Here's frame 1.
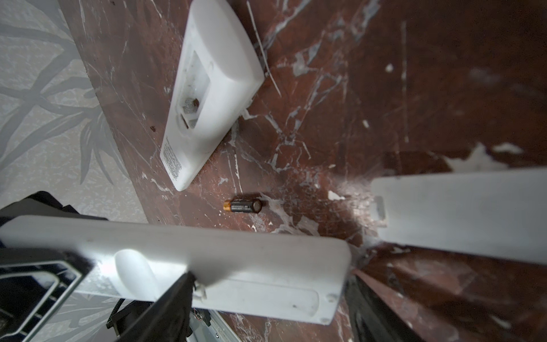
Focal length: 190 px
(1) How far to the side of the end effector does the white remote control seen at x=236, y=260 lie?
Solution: left 0.013 metres
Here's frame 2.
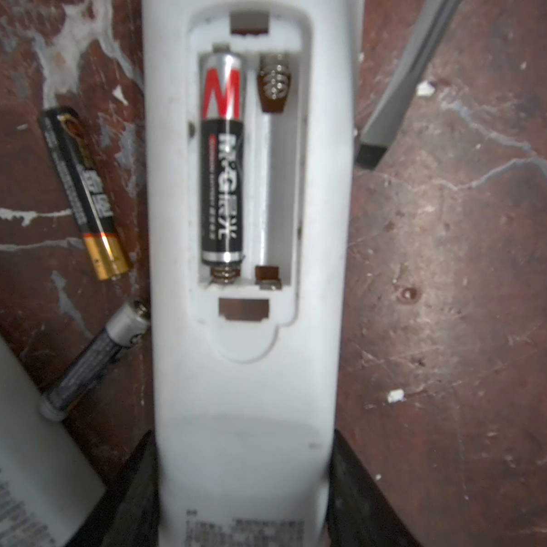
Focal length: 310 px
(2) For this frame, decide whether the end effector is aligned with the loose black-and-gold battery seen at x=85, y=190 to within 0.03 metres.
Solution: no
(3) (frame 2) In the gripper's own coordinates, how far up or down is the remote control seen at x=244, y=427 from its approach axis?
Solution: up 0.022 metres
